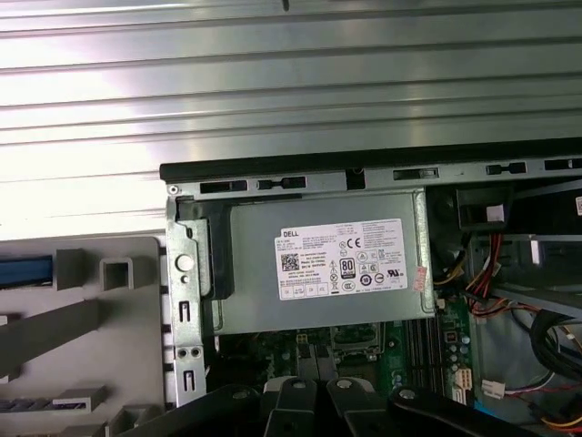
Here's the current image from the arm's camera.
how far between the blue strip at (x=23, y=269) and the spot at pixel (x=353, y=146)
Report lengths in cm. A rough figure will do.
That's roughly 32 cm.
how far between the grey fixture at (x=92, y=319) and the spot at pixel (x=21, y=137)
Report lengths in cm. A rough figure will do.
That's roughly 21 cm.
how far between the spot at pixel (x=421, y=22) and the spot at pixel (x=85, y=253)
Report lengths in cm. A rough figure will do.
That's roughly 43 cm.
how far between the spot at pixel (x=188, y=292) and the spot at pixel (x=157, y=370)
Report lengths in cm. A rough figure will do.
That's roughly 21 cm.
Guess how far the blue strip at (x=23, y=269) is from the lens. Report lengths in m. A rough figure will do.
Close to 0.29 m.
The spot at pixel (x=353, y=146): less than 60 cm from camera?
Yes
